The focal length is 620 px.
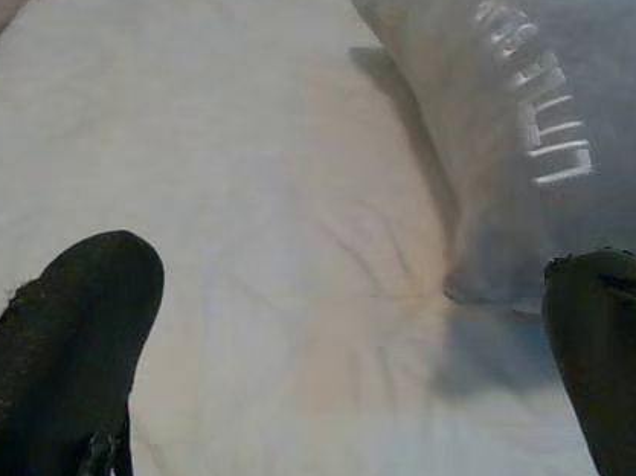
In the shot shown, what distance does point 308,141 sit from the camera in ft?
1.600

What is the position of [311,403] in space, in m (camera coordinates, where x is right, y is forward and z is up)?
(-0.003, 0.305, -0.080)

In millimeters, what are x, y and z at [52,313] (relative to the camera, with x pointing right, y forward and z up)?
(-31, 73, -9)

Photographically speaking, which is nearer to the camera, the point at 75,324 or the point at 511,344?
the point at 75,324

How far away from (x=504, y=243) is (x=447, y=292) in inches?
1.23

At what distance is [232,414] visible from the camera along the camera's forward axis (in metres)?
0.302

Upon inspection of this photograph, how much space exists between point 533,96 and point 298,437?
0.627ft

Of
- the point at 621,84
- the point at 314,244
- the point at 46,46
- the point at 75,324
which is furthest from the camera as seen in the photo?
the point at 46,46

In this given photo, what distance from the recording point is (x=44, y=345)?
6.7 centimetres

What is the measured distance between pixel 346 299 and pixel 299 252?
4.9cm

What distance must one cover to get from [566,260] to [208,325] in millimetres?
268

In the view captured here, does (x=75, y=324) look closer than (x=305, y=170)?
Yes

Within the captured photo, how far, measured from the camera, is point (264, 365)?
1.057 feet

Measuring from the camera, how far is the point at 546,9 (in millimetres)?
318

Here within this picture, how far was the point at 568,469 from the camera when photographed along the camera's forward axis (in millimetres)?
275

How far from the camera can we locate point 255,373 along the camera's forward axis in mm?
319

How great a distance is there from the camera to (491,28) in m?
0.338

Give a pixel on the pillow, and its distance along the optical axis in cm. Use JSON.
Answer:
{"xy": [586, 101], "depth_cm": 27.0}
